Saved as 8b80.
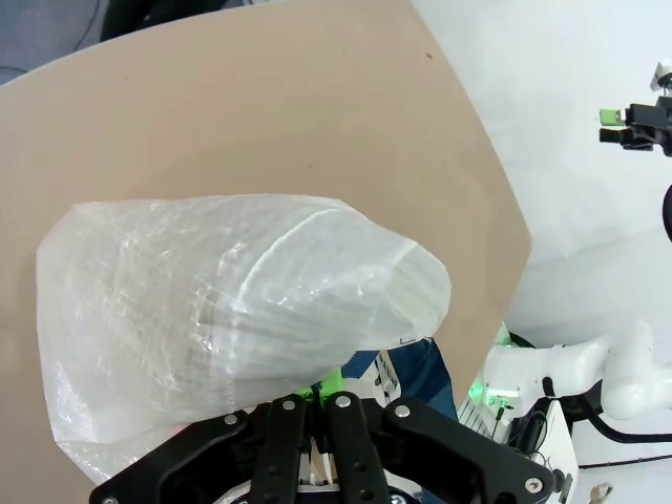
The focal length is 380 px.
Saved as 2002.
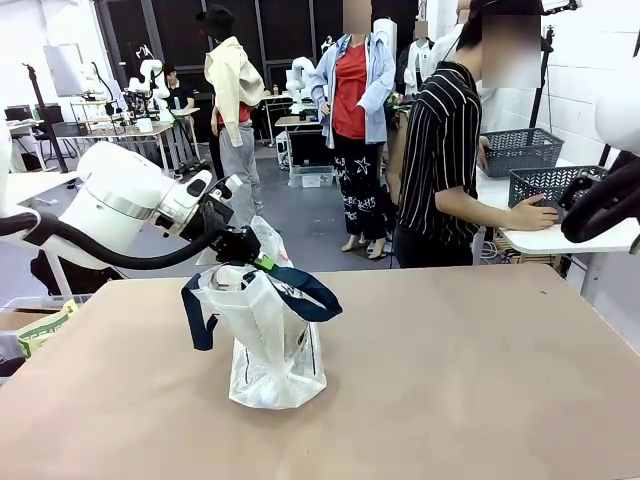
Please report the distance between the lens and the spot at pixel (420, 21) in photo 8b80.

~65 cm

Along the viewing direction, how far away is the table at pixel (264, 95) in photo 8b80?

~37 cm

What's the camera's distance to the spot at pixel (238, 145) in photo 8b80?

~34 cm

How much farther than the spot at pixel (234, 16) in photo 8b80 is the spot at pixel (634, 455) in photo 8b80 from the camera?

~109 cm

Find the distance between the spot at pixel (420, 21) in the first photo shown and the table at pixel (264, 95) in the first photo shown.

~48 cm

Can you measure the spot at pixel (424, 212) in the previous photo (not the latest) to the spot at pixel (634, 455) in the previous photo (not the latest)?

~217 cm

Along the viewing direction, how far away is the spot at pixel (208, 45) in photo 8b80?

~33 cm

